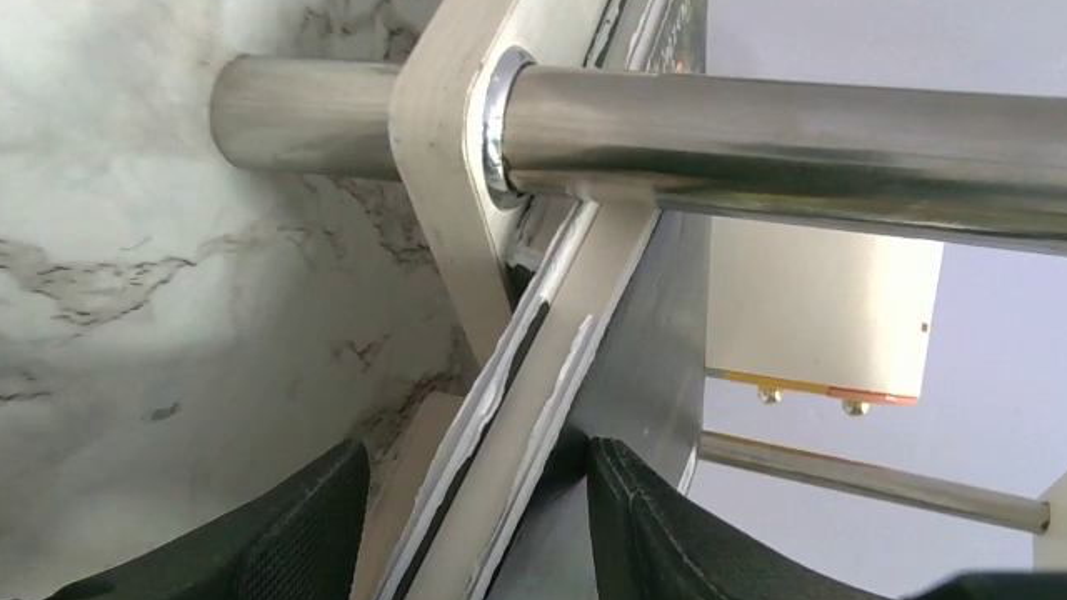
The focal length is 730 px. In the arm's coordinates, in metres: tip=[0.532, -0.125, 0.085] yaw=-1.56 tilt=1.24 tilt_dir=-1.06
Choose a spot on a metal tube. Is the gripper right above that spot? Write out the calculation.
Metal tube: pixel (1066, 177)
Spot straight below the gripper: (210, 400)
Gap right in the picture ≈ 0.015 m
Gap up in the picture ≈ 0.059 m
Picture right, in the arm's axes = (cos(yaw), sin(yaw)) = (cos(-1.56), sin(-1.56)) = (0.011, -1.000)
Picture up, in the arm's axes = (-sin(yaw), cos(yaw)) = (1.000, 0.011)
Move = gap right * picture right + gap up * picture up = 0.015 * (0.011, -1.000) + 0.059 * (1.000, 0.011) = (0.059, -0.014) m
New position = tip + move = (0.532, -0.125) + (0.059, -0.014) = (0.591, -0.139) m
Distance to move = sqrt(0.059^2 + (-0.014)^2) = 0.061 m
Lined up (within 0.02 m)? 0.061 >= 0.02, so no
